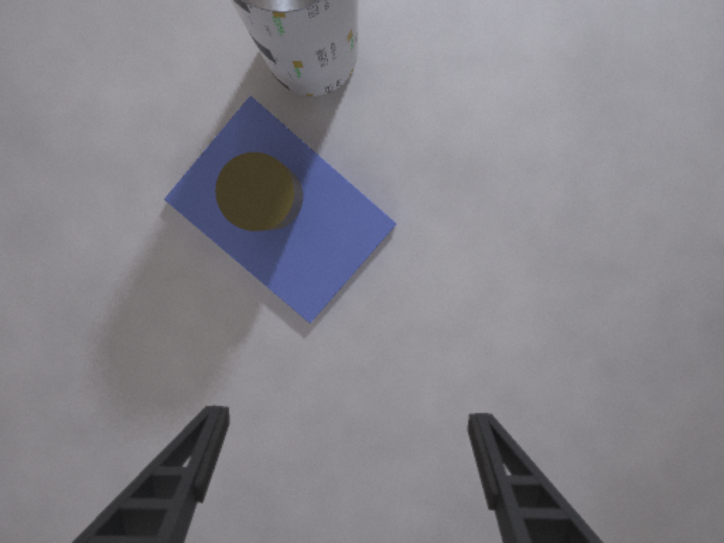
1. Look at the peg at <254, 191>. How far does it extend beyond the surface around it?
1.8 in
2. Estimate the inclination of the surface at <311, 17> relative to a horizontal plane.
90°
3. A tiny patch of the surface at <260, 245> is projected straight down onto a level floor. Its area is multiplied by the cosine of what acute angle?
0°
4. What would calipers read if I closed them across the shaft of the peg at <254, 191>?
1.5 in
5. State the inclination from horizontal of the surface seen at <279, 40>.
90°
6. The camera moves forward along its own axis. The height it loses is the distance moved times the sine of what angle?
85°
